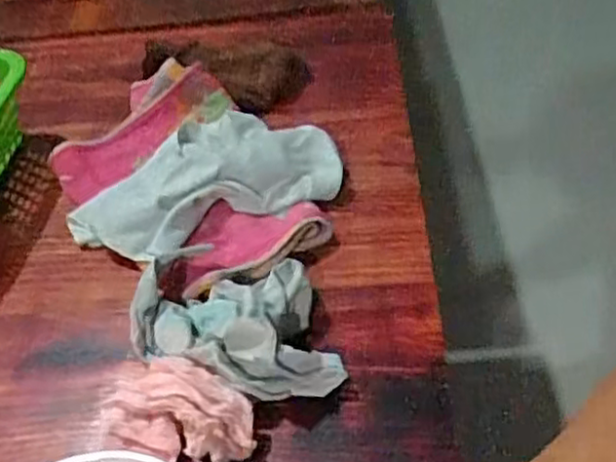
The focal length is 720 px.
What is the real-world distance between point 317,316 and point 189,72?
26.6 centimetres

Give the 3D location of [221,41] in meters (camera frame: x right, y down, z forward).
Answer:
(-0.094, -0.207, 0.785)

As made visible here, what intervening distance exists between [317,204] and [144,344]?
0.17 meters

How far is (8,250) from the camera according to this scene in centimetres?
57.3

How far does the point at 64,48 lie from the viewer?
79.5 cm

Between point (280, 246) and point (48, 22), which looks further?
point (48, 22)

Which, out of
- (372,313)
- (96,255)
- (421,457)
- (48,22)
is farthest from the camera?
(48,22)

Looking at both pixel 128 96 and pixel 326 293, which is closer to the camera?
pixel 326 293

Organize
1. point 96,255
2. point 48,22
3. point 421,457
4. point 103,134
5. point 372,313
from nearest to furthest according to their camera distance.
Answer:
point 421,457
point 372,313
point 96,255
point 103,134
point 48,22

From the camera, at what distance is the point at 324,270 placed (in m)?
0.52

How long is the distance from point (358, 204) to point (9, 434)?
0.29 metres

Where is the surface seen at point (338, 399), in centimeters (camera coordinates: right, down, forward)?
(1.9, 10.6, 45.2)

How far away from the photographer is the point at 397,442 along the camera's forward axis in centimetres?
43.1

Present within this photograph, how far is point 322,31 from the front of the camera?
2.474ft

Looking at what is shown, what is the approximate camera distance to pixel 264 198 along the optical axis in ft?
1.83

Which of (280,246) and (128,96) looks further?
(128,96)

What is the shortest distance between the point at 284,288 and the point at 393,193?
147 mm

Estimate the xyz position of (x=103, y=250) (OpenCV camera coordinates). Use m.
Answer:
(-0.157, 0.015, 0.555)

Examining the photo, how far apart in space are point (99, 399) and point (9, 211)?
0.21 metres

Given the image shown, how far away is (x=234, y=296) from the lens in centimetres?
46.2

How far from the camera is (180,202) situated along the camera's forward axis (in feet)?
1.76

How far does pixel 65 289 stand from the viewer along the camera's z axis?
0.54 metres

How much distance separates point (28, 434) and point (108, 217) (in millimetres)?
171
